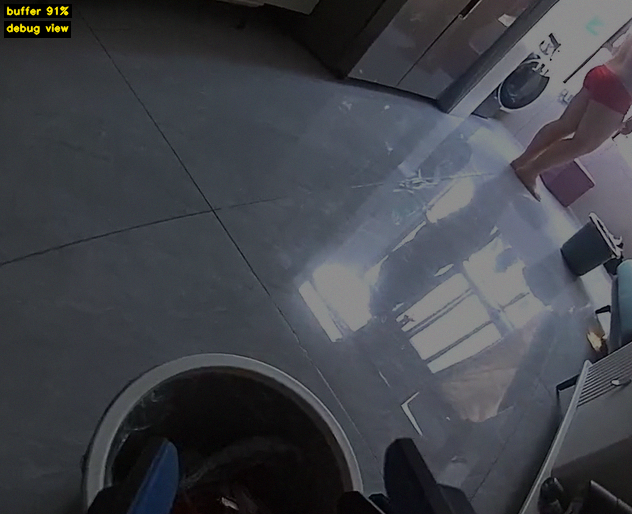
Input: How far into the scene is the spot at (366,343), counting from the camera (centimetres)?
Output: That's 89.5 centimeters.
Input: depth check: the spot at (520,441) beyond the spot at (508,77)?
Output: No.
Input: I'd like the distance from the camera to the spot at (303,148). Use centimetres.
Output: Estimated at 123.1 centimeters.
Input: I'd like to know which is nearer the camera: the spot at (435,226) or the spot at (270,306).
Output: The spot at (270,306).
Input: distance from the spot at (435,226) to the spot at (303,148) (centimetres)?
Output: ~51.0 centimeters
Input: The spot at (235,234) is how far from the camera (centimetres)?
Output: 87.0 centimeters from the camera.
